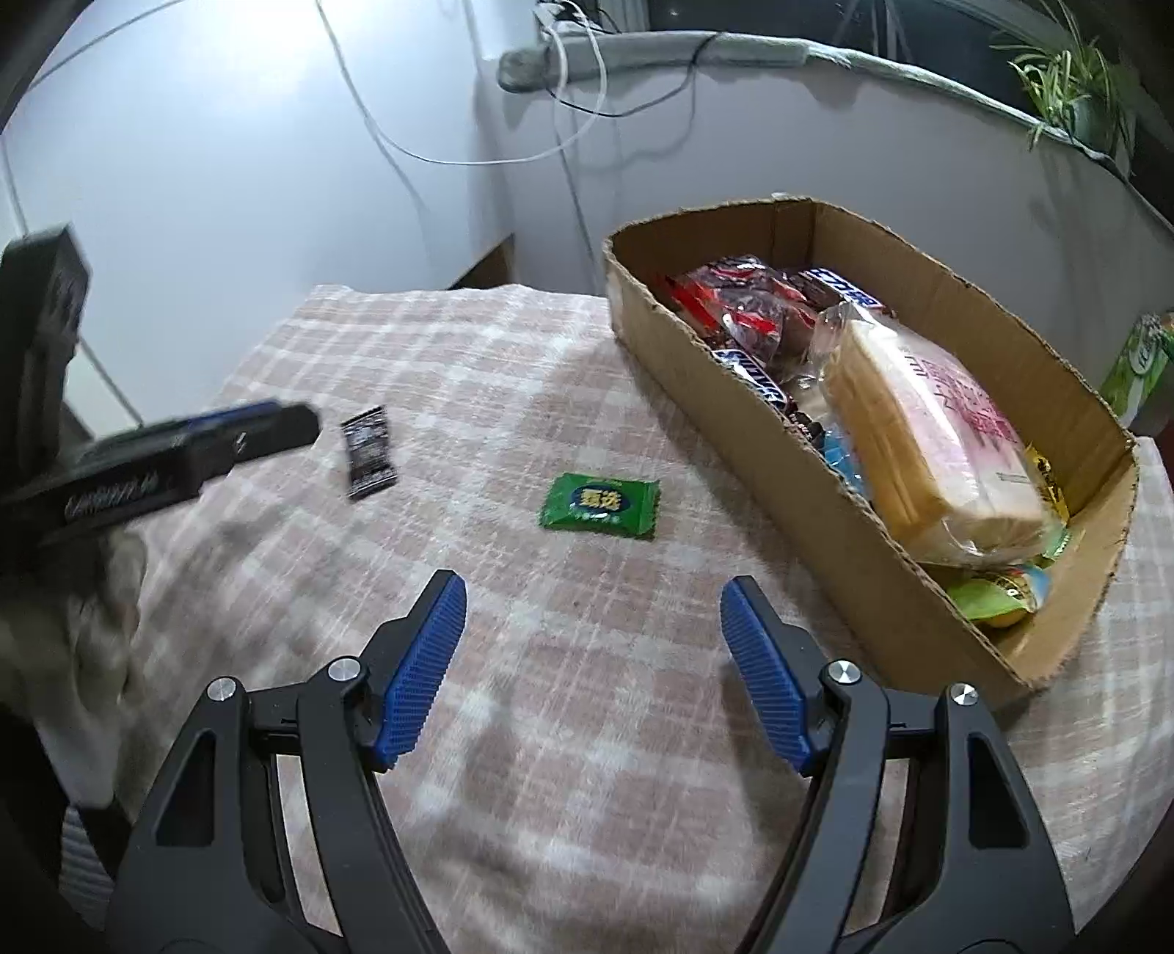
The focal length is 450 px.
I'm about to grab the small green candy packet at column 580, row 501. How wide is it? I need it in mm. roughly 22mm
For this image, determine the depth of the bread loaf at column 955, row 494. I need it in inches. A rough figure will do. roughly 4in
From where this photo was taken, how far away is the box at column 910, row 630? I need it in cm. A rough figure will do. roughly 10cm
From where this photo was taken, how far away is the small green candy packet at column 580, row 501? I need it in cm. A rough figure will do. roughly 18cm
